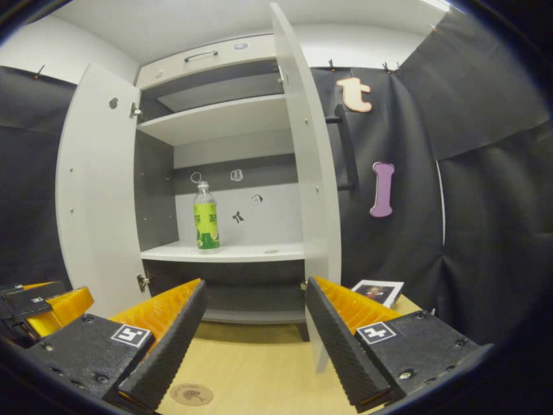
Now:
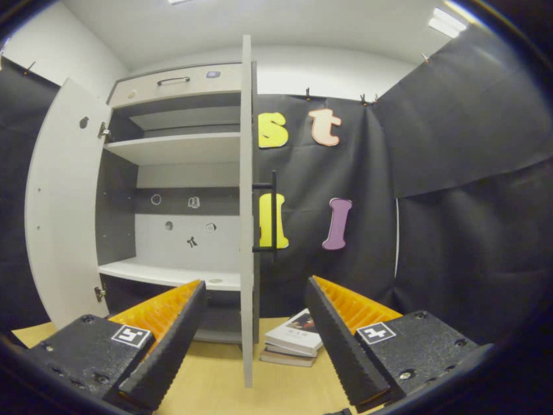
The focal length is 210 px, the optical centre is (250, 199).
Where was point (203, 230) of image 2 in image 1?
[249, 203]
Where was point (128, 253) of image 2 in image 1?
[170, 238]
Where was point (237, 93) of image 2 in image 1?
[271, 59]
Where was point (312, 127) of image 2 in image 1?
[343, 95]
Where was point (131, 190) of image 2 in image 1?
[168, 171]
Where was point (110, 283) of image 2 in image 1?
[153, 270]
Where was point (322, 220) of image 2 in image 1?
[368, 186]
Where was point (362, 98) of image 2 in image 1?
[384, 67]
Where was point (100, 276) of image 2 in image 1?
[143, 262]
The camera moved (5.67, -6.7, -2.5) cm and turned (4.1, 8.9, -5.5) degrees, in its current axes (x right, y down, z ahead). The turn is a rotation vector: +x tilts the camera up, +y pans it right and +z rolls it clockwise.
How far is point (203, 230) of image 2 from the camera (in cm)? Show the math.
In image 1: (249, 203)
Lens distortion: too large to triangulate
Depth ≈ 79.9 cm
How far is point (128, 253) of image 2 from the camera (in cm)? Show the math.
In image 1: (170, 238)
Lens distortion: too large to triangulate
Depth ≈ 74.4 cm
